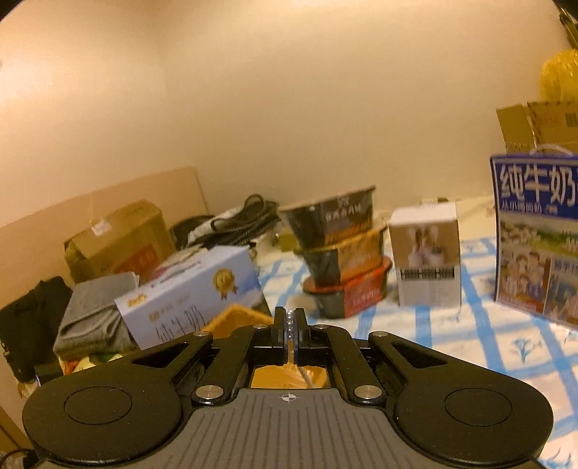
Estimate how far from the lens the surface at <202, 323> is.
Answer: Approximately 18.0in.
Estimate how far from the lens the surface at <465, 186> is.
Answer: Approximately 40.9in.
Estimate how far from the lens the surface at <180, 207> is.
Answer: Approximately 55.2in.
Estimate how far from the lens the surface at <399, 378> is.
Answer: Approximately 2.5in.
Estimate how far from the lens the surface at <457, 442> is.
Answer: Approximately 1.4in.
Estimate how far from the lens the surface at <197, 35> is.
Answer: Approximately 45.6in.
